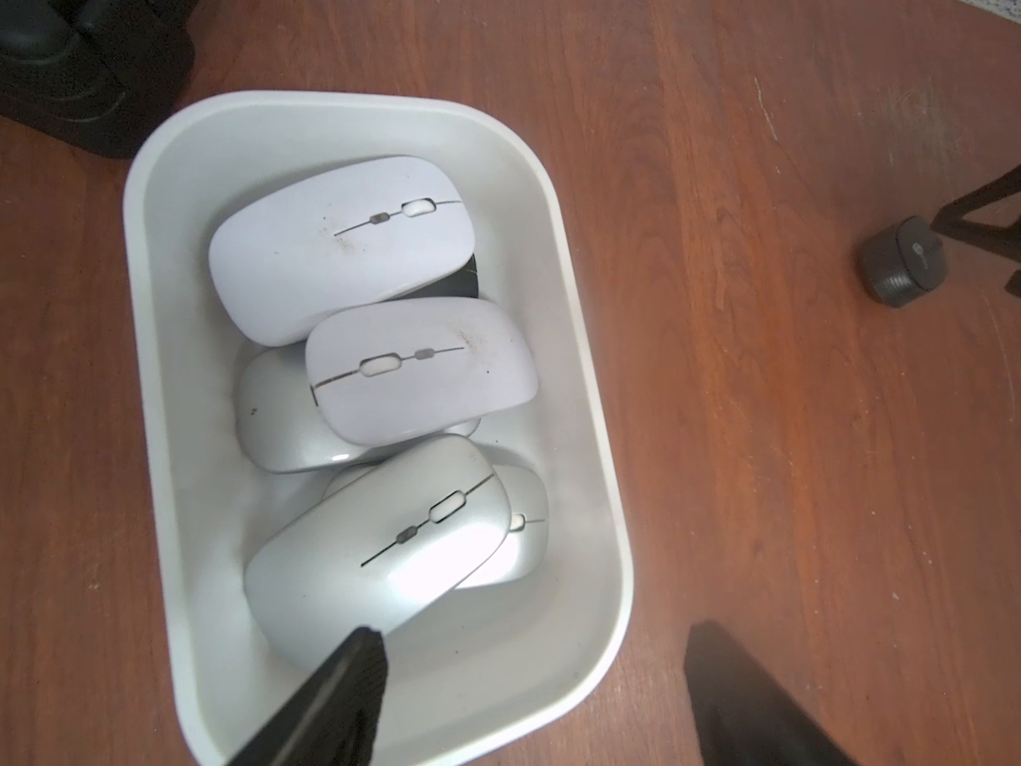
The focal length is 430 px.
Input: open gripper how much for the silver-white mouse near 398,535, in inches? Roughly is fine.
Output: 2 inches
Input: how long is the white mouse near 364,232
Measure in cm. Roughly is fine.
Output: 11 centimeters
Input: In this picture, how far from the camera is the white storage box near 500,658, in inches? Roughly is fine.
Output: 8 inches
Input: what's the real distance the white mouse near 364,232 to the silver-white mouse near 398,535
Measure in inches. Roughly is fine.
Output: 5 inches
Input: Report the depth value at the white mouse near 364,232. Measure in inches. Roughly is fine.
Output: 7 inches
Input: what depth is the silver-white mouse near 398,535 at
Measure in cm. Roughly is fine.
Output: 17 centimeters
